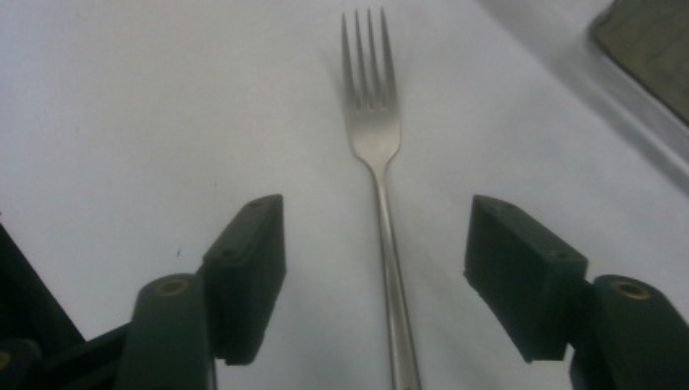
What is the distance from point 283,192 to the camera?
163 mm

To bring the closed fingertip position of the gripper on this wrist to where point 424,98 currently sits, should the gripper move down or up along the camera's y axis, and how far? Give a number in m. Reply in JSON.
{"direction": "up", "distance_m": 0.051}

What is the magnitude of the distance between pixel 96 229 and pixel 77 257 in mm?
16

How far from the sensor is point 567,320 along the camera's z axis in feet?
0.230

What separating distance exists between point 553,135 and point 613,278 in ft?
0.352

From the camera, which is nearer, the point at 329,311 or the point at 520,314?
the point at 520,314

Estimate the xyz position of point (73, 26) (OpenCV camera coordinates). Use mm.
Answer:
(-139, -86, 181)

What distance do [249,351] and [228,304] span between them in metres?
0.012

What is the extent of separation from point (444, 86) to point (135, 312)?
0.150 m

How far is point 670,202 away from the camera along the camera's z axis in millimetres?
151

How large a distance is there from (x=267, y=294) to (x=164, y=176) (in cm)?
11.3

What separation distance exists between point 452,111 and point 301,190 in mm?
78

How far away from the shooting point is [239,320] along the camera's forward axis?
2.76 inches

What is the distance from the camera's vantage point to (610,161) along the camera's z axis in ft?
0.507

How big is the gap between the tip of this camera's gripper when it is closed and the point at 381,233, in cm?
4.7

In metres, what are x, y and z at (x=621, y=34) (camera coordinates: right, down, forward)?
(0.120, -0.069, 0.152)

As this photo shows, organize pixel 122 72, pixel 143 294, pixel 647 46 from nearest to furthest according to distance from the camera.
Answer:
pixel 143 294
pixel 647 46
pixel 122 72

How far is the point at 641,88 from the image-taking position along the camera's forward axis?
0.157m

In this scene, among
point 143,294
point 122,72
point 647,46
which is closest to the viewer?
point 143,294

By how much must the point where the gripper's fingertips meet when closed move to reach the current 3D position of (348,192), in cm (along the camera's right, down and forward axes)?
(-0.7, -0.7, 4.9)

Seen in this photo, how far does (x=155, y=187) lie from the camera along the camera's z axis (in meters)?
0.168

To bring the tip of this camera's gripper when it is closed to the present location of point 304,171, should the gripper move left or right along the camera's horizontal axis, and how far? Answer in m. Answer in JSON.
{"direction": "left", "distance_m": 0.027}

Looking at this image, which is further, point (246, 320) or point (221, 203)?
point (221, 203)

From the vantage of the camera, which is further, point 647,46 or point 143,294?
point 647,46

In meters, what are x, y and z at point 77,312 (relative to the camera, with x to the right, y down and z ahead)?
(-0.124, 0.055, 0.163)

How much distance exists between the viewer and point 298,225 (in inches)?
6.34

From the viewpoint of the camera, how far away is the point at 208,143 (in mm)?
168
